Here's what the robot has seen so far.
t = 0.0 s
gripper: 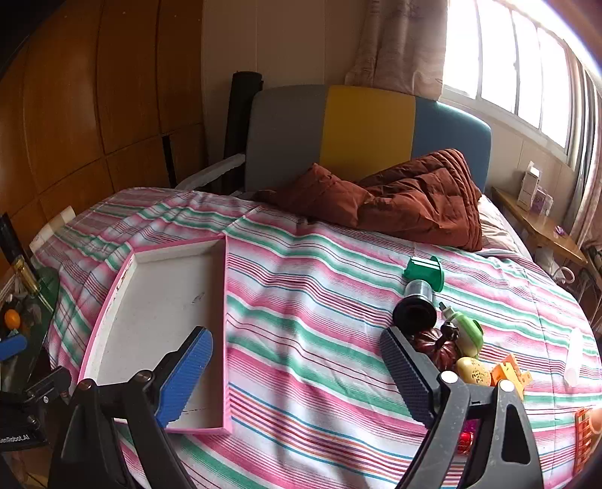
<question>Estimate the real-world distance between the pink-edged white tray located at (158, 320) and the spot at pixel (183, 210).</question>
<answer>13.3 in</answer>
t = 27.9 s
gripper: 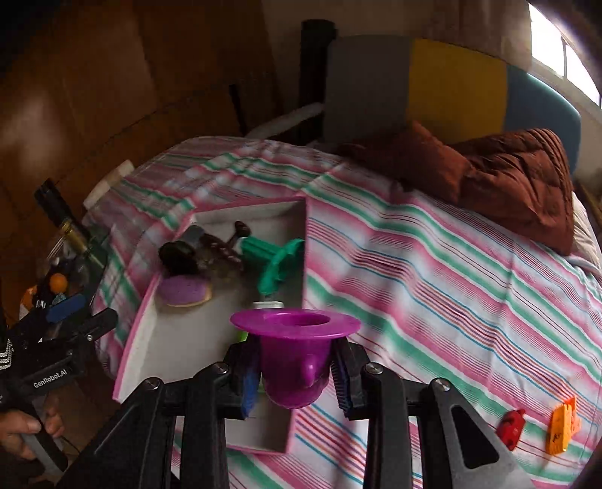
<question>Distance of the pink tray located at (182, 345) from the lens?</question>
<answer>8.7 in</answer>
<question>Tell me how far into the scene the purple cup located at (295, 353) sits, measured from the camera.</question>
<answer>3.3 in</answer>
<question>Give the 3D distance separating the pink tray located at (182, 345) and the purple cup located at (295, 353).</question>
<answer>7.6 in</answer>
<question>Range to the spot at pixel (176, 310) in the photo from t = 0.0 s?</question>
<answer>11.1 in</answer>
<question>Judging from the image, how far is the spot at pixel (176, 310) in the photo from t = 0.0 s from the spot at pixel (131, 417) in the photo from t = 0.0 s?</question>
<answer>10.3 in</answer>
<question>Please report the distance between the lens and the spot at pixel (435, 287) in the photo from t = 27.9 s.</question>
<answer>9.1 in</answer>
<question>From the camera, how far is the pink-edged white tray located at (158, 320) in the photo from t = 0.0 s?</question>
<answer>10.5 in</answer>
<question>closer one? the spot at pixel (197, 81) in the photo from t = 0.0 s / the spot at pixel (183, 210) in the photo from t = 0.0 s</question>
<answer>the spot at pixel (183, 210) in the photo from t = 0.0 s</answer>
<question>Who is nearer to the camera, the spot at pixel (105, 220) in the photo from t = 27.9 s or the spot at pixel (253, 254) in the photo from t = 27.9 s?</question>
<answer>the spot at pixel (253, 254) in the photo from t = 27.9 s</answer>
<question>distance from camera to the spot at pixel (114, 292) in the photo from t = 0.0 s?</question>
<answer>10.7 in</answer>
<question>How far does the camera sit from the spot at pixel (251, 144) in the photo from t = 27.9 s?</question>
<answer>21.2 in</answer>
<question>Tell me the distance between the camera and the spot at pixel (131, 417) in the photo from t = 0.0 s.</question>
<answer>1.8 in</answer>
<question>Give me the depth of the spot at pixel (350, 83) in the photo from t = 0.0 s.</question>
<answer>33.5 in</answer>
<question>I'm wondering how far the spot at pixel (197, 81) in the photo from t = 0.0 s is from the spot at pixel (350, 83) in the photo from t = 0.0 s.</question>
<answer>38.0 in</answer>
